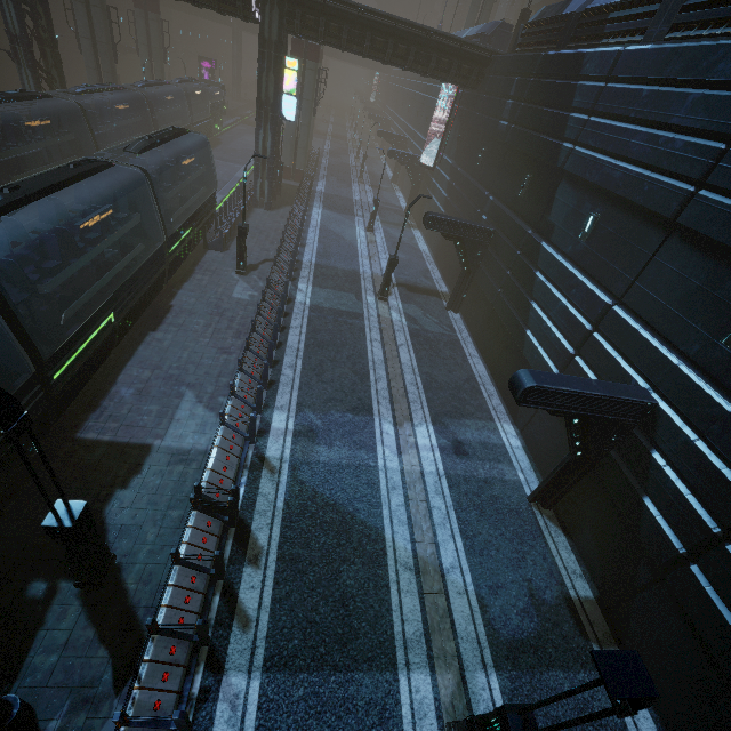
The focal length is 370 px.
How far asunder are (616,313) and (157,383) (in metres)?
14.4

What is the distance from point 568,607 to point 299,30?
1150 inches

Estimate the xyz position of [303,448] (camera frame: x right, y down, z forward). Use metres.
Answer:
(-1.95, 2.60, 11.47)

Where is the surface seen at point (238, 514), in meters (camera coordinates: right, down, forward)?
(-3.24, 3.79, 9.30)

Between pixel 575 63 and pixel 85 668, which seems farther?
pixel 575 63

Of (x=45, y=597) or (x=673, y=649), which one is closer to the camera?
(x=45, y=597)

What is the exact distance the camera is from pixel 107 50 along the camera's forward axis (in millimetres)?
28188

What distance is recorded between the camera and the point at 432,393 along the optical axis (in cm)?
1504

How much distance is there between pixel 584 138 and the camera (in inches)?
506

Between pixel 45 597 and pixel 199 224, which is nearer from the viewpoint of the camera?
pixel 45 597

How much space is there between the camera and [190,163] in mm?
18188

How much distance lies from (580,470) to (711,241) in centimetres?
647

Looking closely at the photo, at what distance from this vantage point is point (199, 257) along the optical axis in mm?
19266

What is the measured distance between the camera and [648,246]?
395 inches

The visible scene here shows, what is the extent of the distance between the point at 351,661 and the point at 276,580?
228 cm

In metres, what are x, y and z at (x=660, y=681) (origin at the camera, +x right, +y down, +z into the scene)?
(6.59, 7.05, 8.16)

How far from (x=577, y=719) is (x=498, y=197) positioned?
19.9 meters

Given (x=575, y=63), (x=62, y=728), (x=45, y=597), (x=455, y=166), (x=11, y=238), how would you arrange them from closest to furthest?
1. (x=62, y=728)
2. (x=45, y=597)
3. (x=11, y=238)
4. (x=575, y=63)
5. (x=455, y=166)

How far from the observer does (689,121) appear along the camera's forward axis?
9.17 m

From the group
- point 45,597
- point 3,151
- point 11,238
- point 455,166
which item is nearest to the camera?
point 45,597

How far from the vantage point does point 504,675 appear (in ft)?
26.4

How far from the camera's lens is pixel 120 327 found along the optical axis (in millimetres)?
12711

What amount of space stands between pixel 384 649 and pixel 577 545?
666 cm
